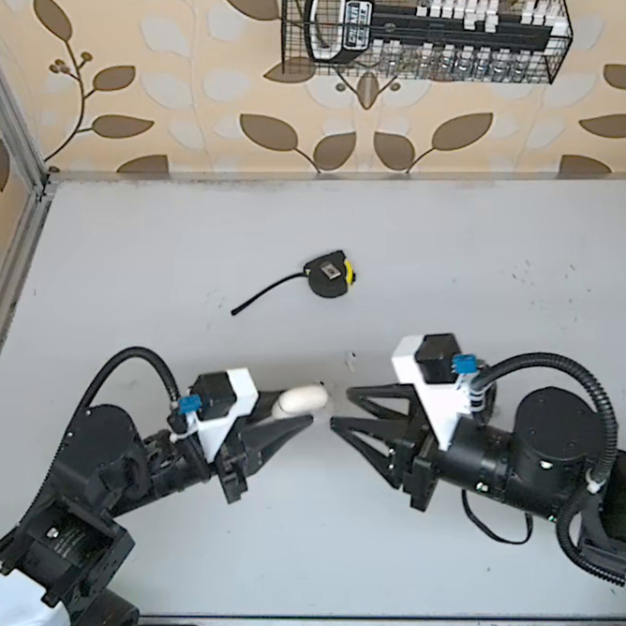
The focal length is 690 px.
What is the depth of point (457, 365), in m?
0.529
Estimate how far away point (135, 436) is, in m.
0.557
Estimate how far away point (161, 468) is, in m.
0.601
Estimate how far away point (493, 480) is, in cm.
54.5
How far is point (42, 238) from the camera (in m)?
1.151
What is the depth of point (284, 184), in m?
1.223
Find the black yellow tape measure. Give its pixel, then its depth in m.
(330, 275), 1.051 m
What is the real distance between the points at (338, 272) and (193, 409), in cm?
50.4
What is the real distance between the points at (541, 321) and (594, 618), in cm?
40.4
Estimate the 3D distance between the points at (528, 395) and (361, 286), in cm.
58.1
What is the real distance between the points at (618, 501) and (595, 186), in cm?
84.1
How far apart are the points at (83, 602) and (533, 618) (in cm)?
50.3
